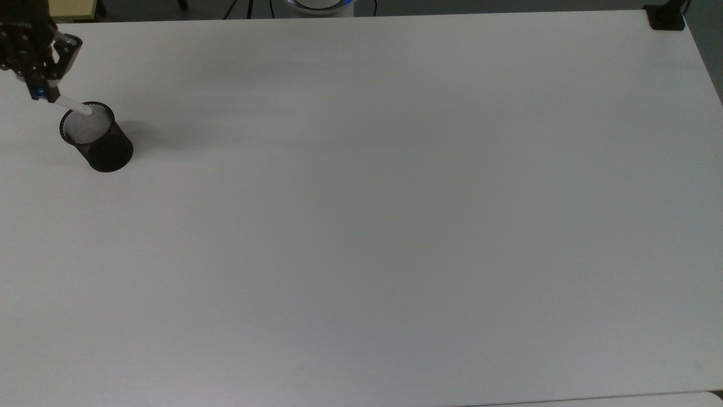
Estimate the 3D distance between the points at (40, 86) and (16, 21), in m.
0.129
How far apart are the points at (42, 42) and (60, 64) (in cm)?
3.0
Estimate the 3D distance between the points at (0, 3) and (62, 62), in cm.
9.0
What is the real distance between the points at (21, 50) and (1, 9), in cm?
7.3
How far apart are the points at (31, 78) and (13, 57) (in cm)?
4.2
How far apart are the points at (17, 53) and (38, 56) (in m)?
0.035
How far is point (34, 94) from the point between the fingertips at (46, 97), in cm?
1.5
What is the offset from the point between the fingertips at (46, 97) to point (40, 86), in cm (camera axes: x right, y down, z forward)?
-0.5, -1.4, -0.4
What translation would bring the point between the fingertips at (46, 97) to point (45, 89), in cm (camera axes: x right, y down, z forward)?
1.4, -0.6, -2.4
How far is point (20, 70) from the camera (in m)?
0.647
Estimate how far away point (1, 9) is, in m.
0.562
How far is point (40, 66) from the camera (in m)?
0.641
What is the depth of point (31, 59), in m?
0.627
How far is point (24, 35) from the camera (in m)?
0.603
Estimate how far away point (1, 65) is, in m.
0.643
